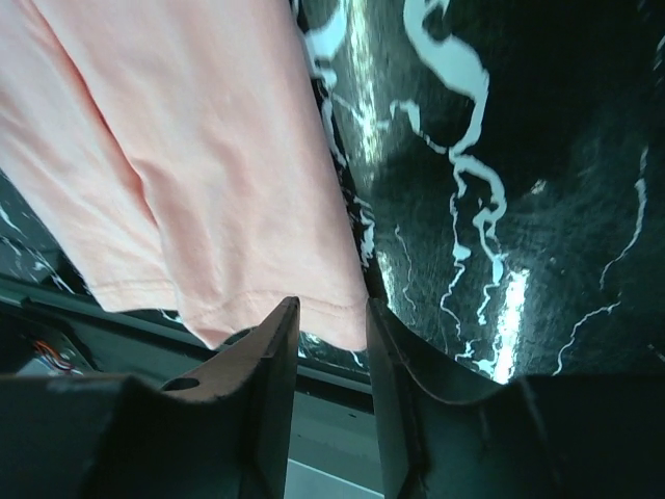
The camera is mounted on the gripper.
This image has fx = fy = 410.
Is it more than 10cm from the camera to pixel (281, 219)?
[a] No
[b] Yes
b
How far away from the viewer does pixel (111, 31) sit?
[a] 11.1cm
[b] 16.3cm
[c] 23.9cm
b
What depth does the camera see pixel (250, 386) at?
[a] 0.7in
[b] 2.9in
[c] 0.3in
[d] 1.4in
b
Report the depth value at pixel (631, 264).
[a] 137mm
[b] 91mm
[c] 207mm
a
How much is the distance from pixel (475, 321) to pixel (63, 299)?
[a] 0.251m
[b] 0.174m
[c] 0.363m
c
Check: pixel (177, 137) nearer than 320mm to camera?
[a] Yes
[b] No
a
